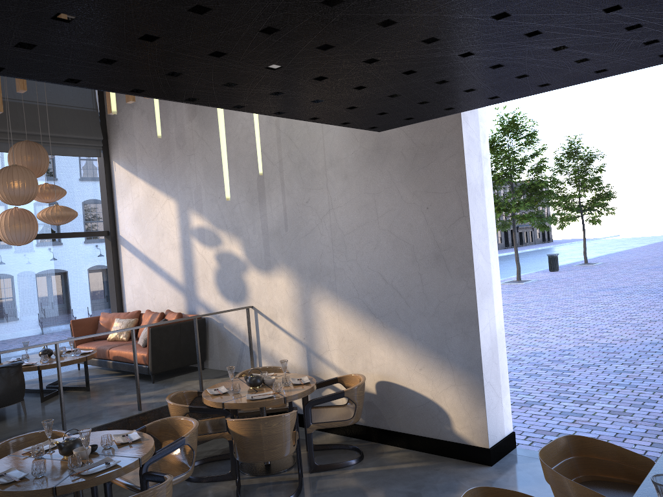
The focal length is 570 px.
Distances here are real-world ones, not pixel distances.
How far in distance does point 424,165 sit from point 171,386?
13.0ft

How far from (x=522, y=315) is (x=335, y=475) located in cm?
982

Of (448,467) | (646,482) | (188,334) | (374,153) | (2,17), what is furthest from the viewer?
(188,334)

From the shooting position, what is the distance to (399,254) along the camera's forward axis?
5.56 meters

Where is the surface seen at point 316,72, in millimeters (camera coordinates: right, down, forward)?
(-19, -234, 761)

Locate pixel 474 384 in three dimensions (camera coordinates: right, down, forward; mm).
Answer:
(1278, 1209, 5116)

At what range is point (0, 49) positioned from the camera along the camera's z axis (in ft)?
1.94

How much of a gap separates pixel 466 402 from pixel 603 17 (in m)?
4.91

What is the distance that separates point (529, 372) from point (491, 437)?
3595mm

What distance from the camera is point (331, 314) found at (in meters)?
6.19

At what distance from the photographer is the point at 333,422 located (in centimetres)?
528

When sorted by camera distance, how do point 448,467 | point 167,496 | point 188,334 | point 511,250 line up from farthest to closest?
1. point 511,250
2. point 188,334
3. point 448,467
4. point 167,496

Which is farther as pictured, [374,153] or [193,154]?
[193,154]

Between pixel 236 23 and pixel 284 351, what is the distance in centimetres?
633

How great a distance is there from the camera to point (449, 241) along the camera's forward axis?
5.20 metres

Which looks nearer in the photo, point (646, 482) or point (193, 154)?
point (646, 482)

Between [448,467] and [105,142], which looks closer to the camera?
[448,467]

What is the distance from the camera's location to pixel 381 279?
572 cm

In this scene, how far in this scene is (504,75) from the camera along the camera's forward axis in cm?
86

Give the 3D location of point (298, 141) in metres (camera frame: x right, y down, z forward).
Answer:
(-0.36, -1.19, 6.35)

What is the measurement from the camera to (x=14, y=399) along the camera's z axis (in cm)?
595

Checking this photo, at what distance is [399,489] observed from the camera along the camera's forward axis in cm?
474

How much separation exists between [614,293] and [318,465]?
45.5 ft
